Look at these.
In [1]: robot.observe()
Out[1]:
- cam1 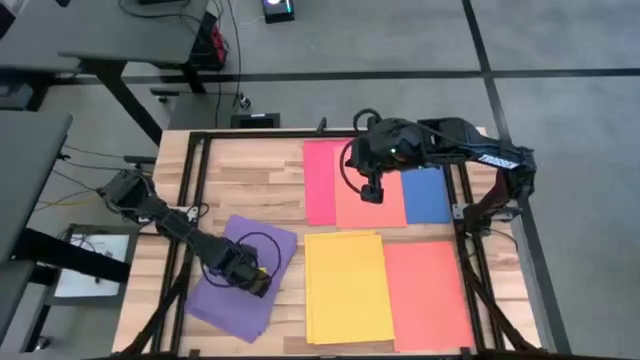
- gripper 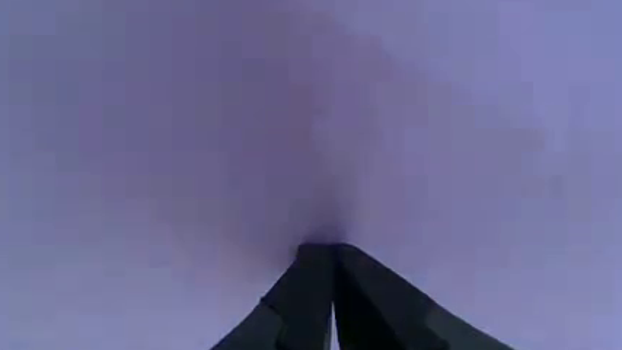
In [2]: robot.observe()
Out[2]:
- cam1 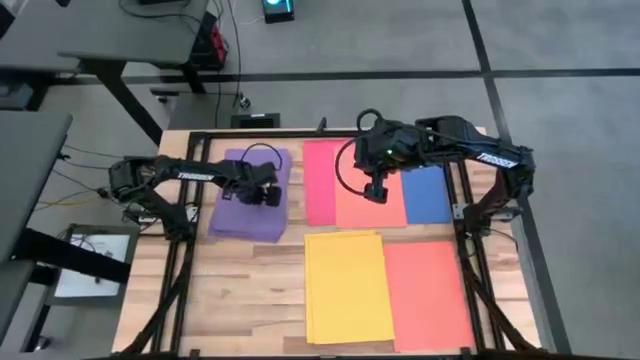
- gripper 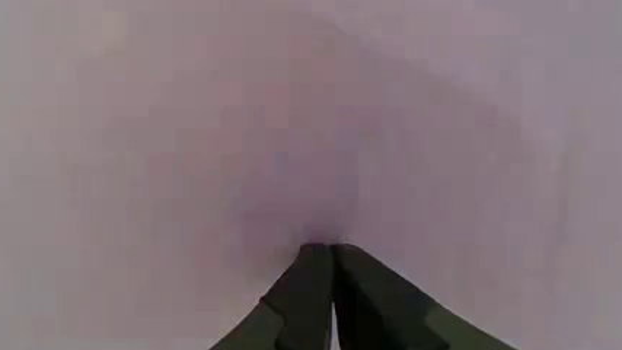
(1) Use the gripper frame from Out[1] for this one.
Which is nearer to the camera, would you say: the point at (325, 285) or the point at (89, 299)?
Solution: The point at (325, 285), by the look of it.
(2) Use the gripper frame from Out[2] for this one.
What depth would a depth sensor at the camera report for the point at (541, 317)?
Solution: It's 10.1 cm away.
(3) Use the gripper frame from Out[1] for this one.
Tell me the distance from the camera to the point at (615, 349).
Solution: I'd estimate 11.7 cm.
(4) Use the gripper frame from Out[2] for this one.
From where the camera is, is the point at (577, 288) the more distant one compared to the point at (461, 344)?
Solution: Yes.
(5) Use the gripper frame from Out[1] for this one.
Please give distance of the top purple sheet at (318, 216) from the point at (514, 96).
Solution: Best guess: 4.2 cm.
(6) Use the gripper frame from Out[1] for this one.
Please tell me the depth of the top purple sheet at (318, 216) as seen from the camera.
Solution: That's 9.3 cm.
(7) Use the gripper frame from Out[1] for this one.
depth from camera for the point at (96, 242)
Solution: Roughly 9.6 cm.
